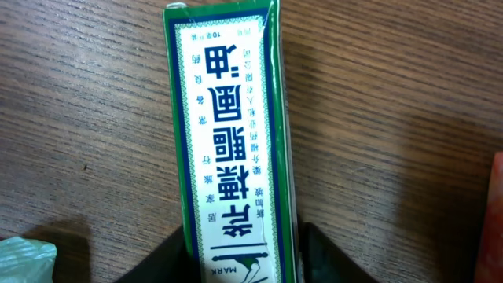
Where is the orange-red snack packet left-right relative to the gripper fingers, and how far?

0.087 metres to the right.

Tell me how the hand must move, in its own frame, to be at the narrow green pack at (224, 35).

The narrow green pack is 0.006 metres to the left, 0.068 metres up and 0.001 metres forward.

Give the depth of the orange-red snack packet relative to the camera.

Somewhere near 0.091 metres.

